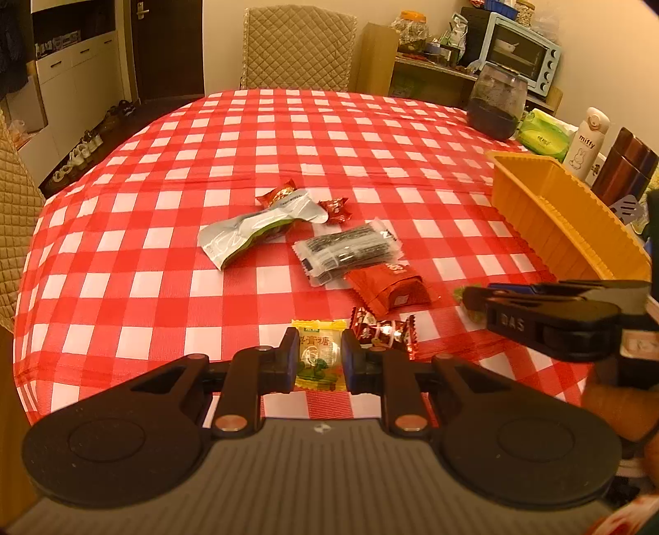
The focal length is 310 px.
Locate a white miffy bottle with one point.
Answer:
[585,142]

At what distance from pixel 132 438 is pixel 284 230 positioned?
0.239 meters

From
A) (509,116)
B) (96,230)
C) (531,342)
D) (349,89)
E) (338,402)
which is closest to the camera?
(531,342)

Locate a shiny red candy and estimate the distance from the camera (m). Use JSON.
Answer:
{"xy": [383, 331], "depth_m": 0.203}

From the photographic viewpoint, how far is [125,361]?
179 millimetres

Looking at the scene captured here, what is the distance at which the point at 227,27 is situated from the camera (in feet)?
3.307

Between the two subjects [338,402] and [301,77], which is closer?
[338,402]

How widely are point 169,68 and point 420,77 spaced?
2357 millimetres

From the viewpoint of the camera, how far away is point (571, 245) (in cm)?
24.0

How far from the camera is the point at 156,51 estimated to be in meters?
2.096

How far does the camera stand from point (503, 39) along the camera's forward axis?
87.3 centimetres

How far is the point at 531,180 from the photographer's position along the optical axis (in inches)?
15.04

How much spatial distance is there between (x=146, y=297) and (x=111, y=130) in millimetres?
2670

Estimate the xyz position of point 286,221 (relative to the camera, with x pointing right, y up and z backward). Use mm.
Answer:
(-30, 34, -265)

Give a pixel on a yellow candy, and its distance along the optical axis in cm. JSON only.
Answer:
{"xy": [318, 355], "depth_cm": 13.8}

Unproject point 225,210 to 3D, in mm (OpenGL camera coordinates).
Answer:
(-96, 50, -296)

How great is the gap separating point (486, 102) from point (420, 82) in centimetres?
93.8

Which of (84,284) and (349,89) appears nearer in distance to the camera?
(84,284)

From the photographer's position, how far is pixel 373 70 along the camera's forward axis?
106.6 centimetres

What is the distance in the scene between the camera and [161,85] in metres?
2.364
